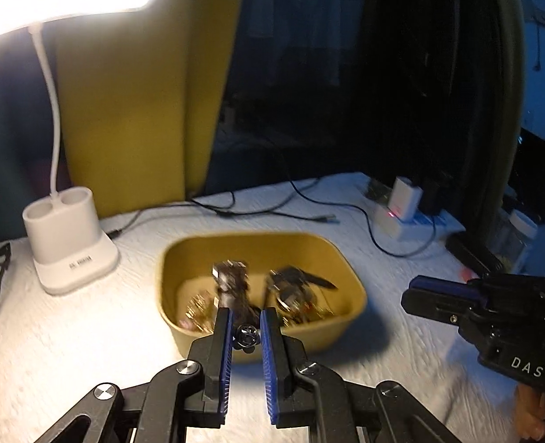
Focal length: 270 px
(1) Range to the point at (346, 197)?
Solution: Roughly 20.1 inches.
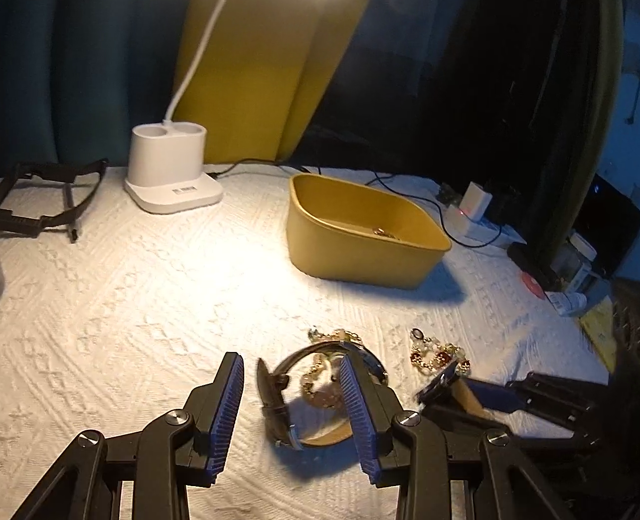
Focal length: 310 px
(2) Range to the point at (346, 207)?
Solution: Roughly 13.8 inches.
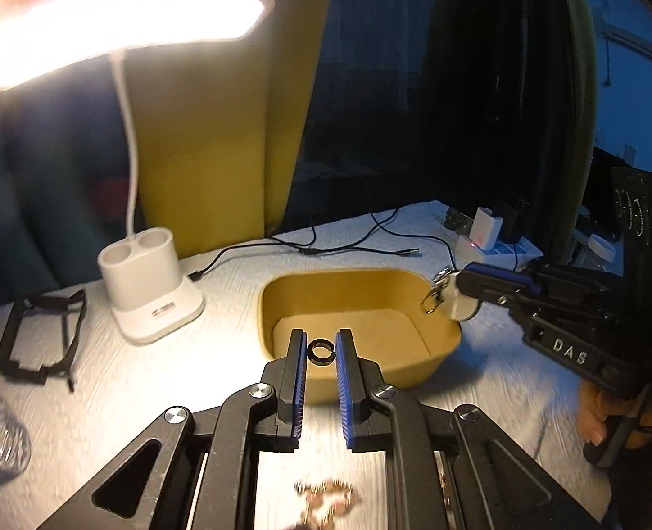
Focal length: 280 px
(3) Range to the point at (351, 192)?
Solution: Roughly 19.3 inches.
